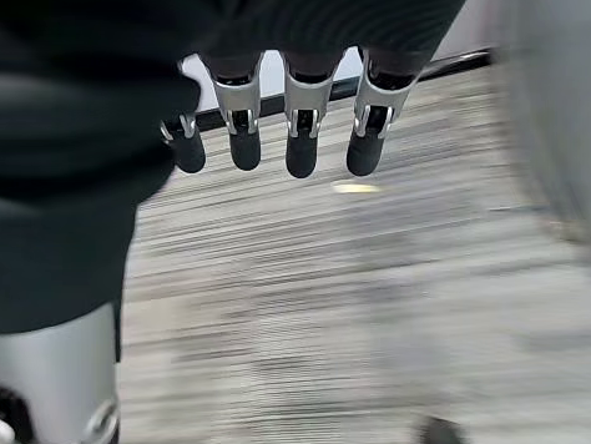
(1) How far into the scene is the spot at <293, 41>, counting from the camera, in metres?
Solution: 0.073 metres
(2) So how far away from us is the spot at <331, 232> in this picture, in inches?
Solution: 31.3 inches
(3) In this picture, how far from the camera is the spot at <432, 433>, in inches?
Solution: 21.3 inches
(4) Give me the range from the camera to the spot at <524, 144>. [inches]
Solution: 32.3 inches
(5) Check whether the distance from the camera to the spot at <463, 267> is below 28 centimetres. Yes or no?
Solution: no
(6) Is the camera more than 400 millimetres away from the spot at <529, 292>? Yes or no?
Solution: yes
